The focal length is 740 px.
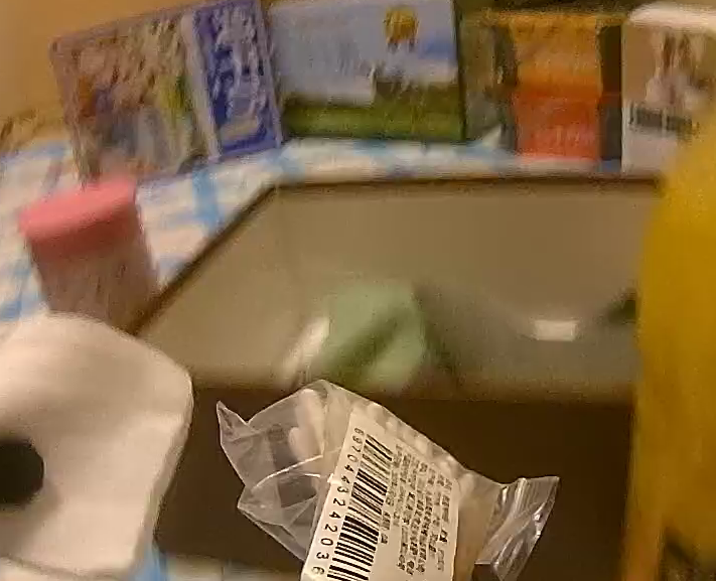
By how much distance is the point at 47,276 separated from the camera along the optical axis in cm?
48.1

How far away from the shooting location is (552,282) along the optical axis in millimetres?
497

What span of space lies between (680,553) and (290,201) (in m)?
0.388

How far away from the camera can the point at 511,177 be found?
1.557 feet

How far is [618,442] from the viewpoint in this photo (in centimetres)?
25.2

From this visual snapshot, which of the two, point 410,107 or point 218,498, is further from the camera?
point 410,107

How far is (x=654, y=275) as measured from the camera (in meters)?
0.177

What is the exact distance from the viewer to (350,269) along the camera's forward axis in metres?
0.530

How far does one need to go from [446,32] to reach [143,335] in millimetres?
648

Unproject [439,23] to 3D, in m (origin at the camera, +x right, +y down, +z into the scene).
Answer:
(0.095, -0.328, 0.879)

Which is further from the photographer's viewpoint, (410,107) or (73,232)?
(410,107)

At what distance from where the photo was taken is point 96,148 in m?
0.939

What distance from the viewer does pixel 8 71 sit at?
1620mm

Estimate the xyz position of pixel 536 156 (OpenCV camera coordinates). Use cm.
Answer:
(20.8, -16.2, 87.2)

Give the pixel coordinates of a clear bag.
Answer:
[391,499]

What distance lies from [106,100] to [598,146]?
0.609 m

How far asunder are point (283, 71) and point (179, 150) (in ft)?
0.593

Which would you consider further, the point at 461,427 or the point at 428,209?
the point at 428,209
